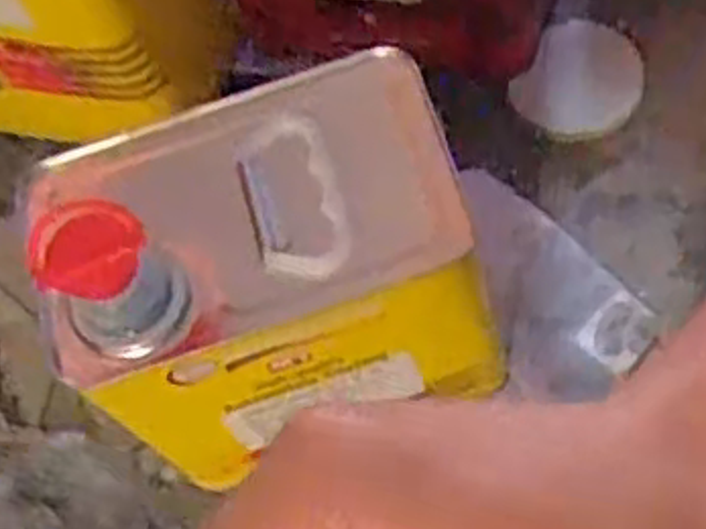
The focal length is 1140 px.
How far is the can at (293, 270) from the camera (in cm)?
52.2
